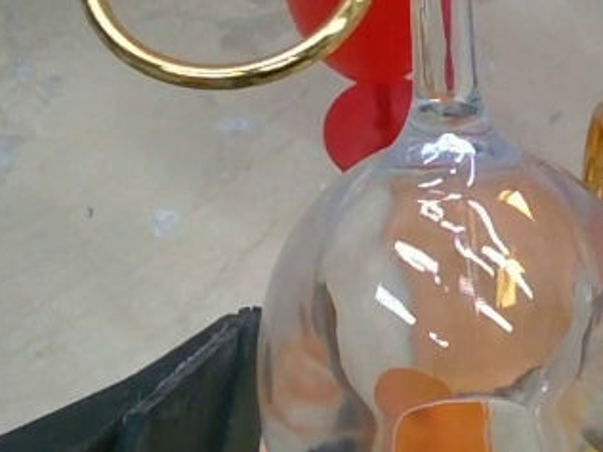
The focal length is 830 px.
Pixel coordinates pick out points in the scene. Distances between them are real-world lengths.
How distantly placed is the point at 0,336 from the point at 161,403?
15.66 inches

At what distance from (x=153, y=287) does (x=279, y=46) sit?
166 mm

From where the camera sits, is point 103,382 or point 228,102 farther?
point 228,102

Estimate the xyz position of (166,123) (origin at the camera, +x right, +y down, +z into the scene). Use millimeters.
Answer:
(-77, -62, 515)

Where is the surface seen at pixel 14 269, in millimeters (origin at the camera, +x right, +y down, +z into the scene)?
(-149, 22, 489)

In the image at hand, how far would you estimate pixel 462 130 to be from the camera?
11.7 centimetres

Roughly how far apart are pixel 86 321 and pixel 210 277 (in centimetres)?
6.6

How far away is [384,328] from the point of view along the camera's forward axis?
0.367 ft

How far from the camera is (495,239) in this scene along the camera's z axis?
11.2 centimetres

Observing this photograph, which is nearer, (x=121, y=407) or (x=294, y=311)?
(x=121, y=407)

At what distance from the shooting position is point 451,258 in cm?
11.1

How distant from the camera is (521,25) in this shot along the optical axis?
507 mm

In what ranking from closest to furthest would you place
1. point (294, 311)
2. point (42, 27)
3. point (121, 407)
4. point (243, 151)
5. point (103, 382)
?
point (121, 407) < point (294, 311) < point (103, 382) < point (243, 151) < point (42, 27)

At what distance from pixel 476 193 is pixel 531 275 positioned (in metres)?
0.014

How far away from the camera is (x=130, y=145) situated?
0.512 m

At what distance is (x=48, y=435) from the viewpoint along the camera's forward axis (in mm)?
94

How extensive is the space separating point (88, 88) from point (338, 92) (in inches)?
5.94

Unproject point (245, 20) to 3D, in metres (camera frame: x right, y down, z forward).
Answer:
(-0.034, -0.132, 0.539)

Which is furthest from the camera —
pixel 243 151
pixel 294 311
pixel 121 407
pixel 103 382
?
pixel 243 151

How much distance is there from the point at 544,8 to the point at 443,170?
1.439 feet

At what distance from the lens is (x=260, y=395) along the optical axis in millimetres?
131

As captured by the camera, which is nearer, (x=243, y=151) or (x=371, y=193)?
(x=371, y=193)

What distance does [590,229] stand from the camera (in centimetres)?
11.5
